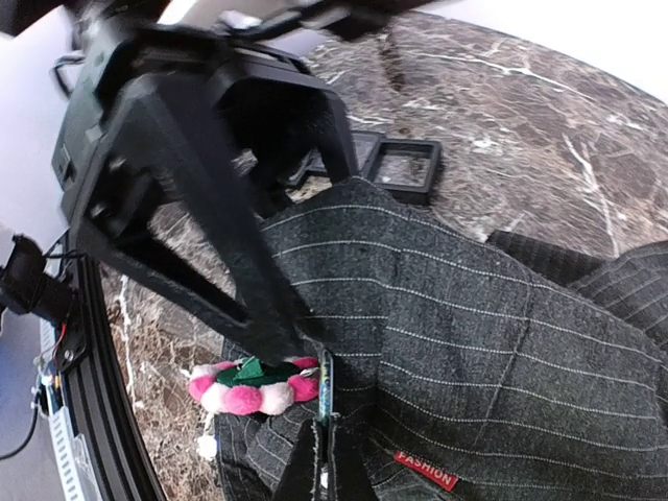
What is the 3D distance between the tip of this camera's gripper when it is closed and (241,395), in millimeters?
61

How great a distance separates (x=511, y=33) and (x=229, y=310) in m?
0.569

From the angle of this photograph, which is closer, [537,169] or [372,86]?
[537,169]

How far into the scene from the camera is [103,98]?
0.274 ft

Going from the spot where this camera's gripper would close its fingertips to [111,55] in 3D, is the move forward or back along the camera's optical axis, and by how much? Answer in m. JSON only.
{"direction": "back", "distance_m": 0.018}

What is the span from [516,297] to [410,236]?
0.043 metres

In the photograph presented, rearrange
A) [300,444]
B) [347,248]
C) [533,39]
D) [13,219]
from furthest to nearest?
[13,219] > [533,39] > [347,248] > [300,444]

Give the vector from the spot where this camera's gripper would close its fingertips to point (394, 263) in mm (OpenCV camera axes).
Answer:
(24, -47, 30)

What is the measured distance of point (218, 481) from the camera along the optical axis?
0.247 metres

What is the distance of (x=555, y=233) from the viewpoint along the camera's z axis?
0.862 feet

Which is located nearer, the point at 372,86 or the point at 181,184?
the point at 181,184

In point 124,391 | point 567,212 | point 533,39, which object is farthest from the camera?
point 533,39

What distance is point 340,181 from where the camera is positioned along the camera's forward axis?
0.139m

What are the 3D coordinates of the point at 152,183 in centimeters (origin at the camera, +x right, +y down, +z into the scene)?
(-5.2, -2.1, 9.9)

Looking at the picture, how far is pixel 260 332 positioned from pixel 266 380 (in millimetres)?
41

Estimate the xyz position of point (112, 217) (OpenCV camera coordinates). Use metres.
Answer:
(-0.070, -0.011, 0.104)

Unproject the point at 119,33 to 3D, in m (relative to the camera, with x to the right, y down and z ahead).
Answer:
(-0.057, -0.060, 0.075)

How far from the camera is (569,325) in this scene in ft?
0.331

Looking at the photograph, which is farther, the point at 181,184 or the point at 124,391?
the point at 124,391

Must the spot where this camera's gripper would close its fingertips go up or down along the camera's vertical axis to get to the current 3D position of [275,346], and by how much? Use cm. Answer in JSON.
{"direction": "up", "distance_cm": 1.9}

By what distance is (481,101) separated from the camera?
1.217 feet

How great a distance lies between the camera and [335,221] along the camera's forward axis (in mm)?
130

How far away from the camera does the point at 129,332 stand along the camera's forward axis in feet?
1.209

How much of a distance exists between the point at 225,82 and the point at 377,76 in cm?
43.2

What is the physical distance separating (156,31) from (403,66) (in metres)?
0.456

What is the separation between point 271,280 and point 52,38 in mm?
576

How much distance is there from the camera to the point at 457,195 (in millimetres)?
317
